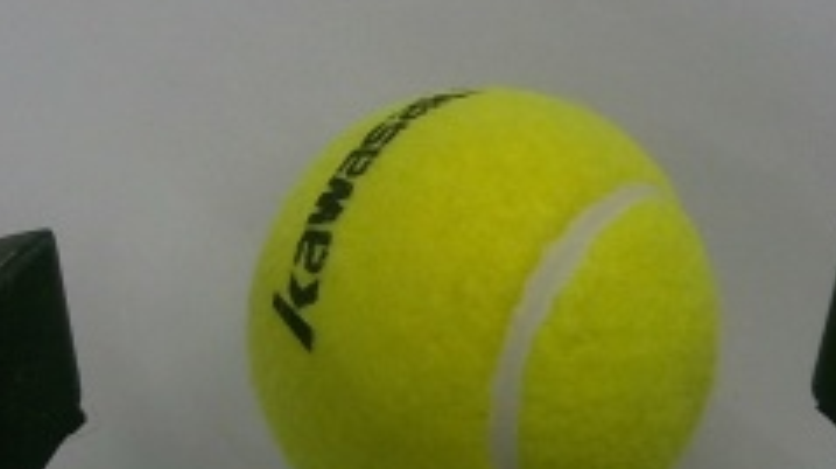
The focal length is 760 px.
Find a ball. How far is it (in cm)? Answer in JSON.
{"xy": [484, 323], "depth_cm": 8.5}
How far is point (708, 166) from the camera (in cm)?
15.3
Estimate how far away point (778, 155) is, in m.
0.152
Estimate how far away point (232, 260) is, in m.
0.154
